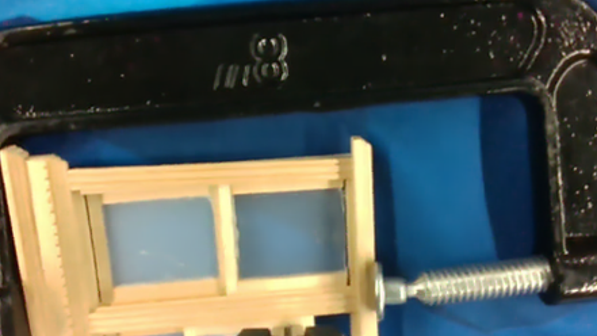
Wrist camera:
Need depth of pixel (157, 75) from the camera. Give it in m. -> ~0.252 m
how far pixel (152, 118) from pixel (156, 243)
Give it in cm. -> ~5.8 cm
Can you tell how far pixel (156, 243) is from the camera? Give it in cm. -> ~27.3 cm
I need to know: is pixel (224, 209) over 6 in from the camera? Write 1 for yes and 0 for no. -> 1
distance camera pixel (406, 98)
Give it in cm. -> ~25.6 cm
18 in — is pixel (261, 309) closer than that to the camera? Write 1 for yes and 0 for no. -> 1
